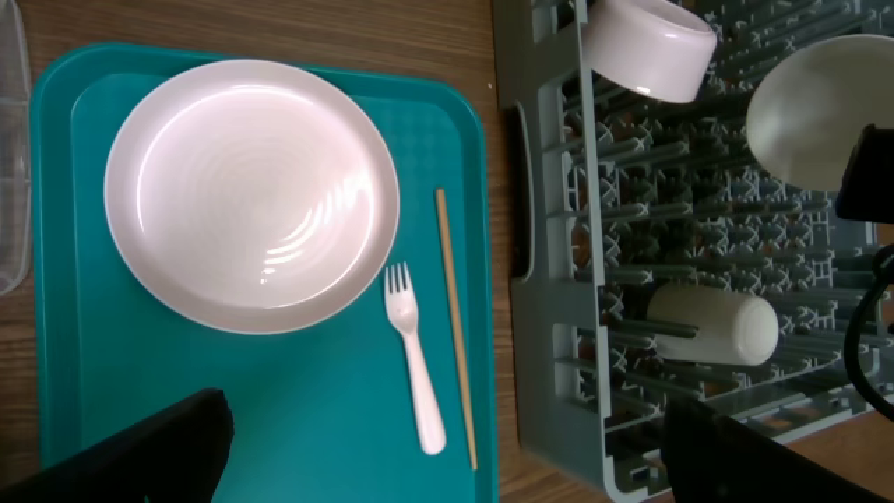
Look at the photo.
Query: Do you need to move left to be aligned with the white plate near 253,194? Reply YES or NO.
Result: YES
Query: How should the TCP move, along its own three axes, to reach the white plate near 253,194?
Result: In gripper coordinates, the offset from the fingertips to the white plate near 253,194 is 0.137 m to the left, 0.032 m down and 0.234 m forward.
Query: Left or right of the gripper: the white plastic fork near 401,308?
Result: Left for the white plastic fork.
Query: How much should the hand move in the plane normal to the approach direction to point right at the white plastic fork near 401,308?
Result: In gripper coordinates, pointing the fingers straight at the white plastic fork near 401,308 calls for a shift of 0.037 m to the left and 0.125 m down.
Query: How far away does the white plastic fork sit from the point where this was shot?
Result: Approximately 0.359 m.
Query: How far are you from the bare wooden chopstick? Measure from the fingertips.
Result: Roughly 0.293 m.
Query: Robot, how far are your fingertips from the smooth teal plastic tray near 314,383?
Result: roughly 0.269 m
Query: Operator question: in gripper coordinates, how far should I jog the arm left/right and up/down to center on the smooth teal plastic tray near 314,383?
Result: Move 0.099 m to the left and 0.163 m down.
